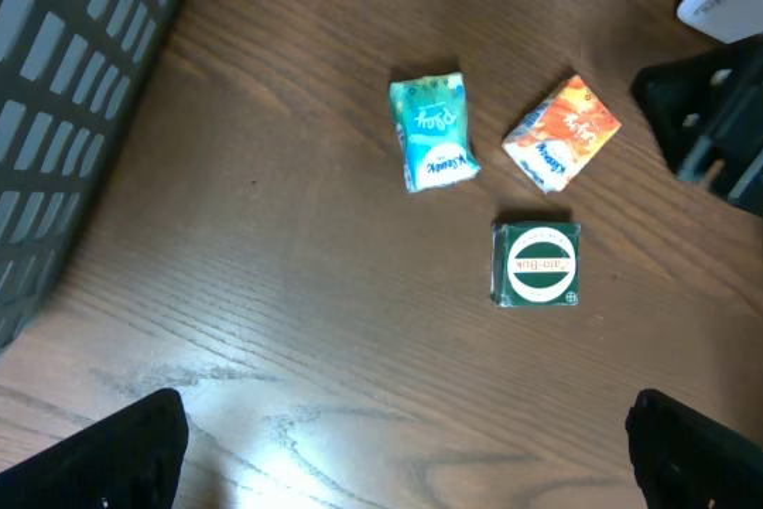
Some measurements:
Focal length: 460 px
Prompt: how wide would u say the dark-green box is
Roughly is fine.
Response: 7 centimetres

Prompt: Compute the depth of the dark-green box in camera coordinates. Roughly is fine.
Response: 34 centimetres

